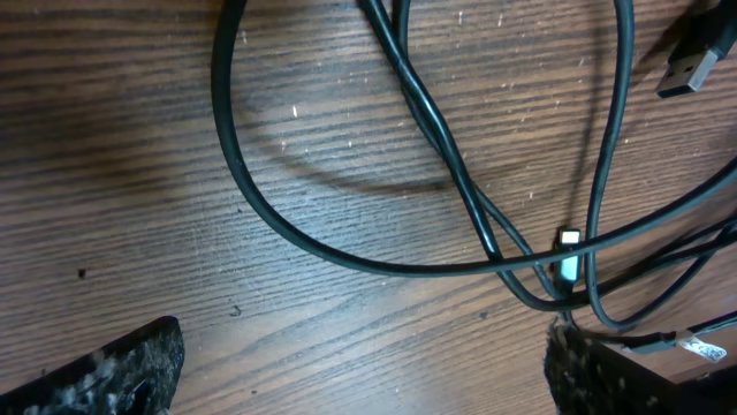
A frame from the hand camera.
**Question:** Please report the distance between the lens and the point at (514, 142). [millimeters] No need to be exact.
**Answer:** 133

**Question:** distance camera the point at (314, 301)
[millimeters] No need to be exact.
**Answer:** 150

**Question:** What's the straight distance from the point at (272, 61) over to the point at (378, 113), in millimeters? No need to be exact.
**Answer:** 34

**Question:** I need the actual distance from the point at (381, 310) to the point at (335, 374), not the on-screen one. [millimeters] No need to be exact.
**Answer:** 45

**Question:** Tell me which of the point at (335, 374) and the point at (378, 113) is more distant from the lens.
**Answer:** point at (335, 374)

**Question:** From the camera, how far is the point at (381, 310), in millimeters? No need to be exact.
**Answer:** 164

